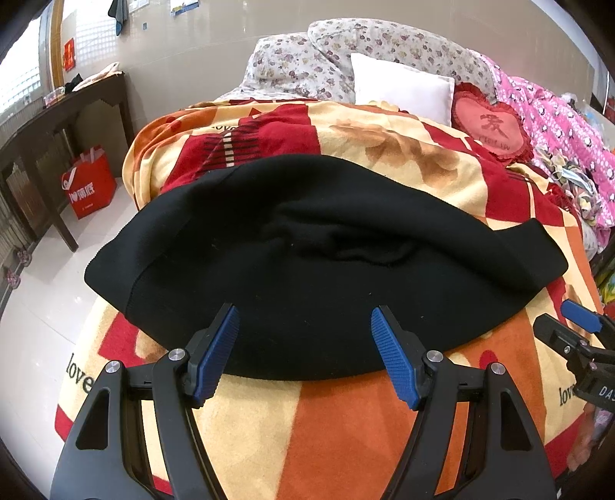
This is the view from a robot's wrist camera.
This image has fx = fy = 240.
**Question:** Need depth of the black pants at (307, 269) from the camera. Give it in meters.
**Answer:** 0.202

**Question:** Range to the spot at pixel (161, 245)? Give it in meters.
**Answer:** 0.146

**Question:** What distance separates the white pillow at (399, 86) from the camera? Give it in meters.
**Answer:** 0.603

